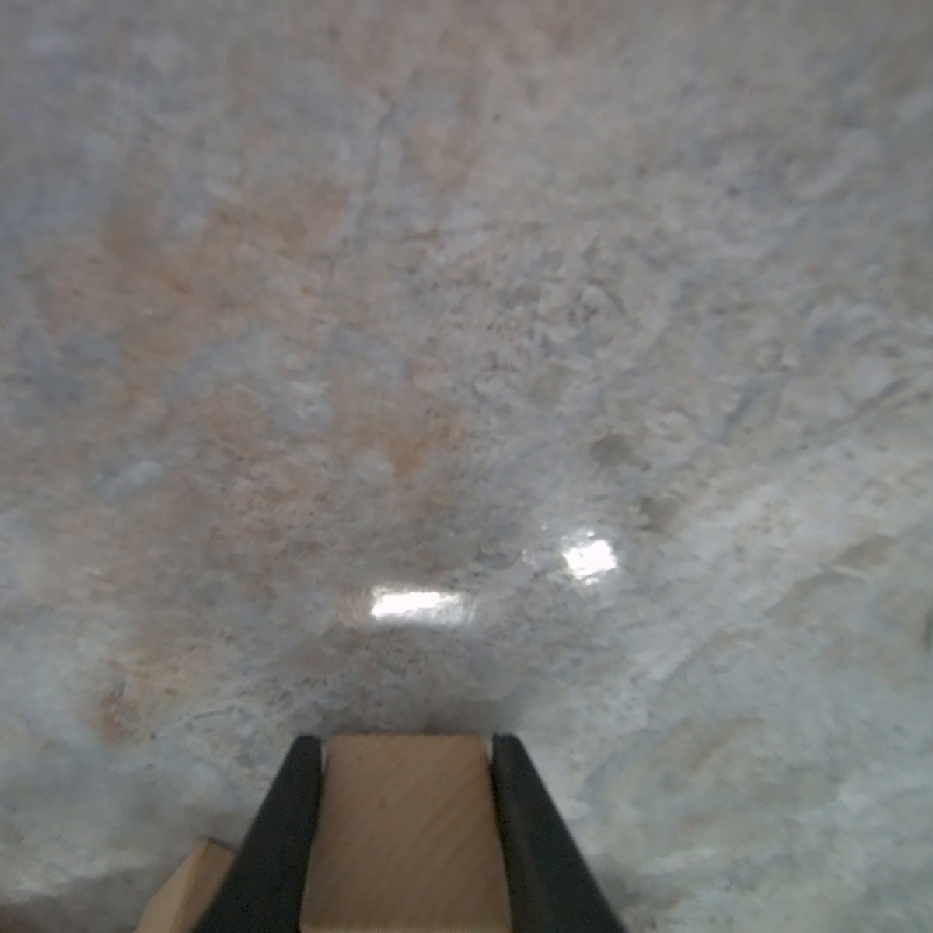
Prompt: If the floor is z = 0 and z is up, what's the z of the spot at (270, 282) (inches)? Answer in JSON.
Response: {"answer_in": 0}

